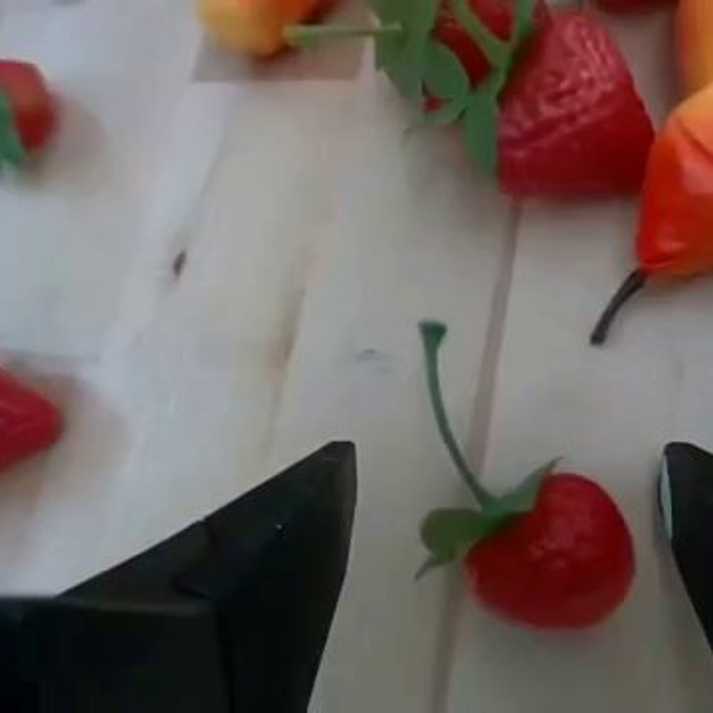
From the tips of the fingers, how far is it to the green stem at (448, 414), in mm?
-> 19 mm
